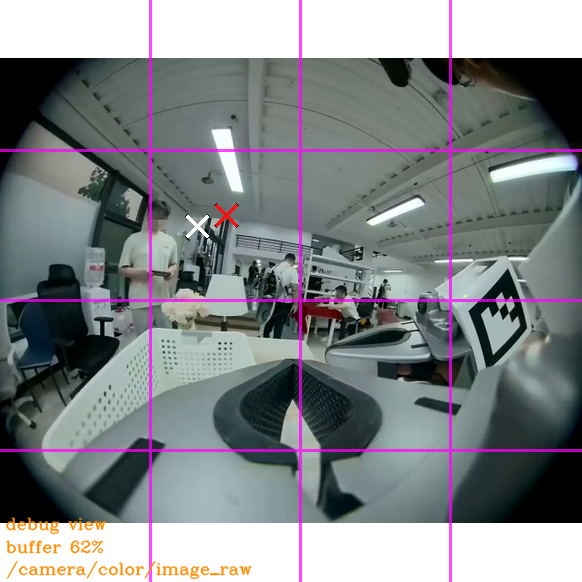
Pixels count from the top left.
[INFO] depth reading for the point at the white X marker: 3.45 meters
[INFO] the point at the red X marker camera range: 3.07 meters
